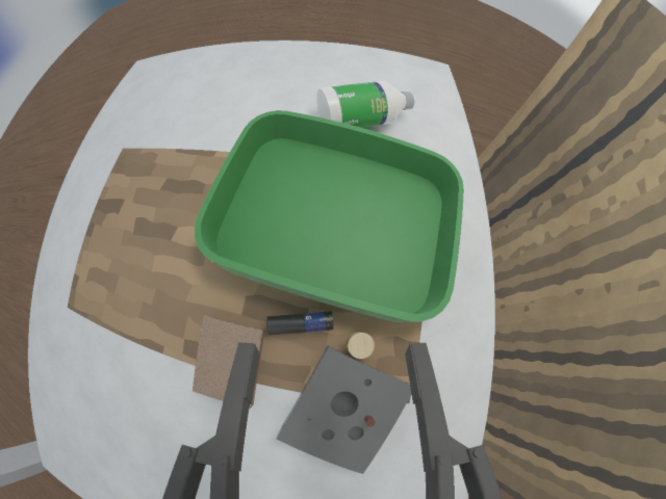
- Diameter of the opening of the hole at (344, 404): 2.9cm
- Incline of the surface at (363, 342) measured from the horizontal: 0 degrees
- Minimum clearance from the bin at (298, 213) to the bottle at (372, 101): 0.5cm
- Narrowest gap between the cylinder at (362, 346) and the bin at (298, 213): 2.1cm
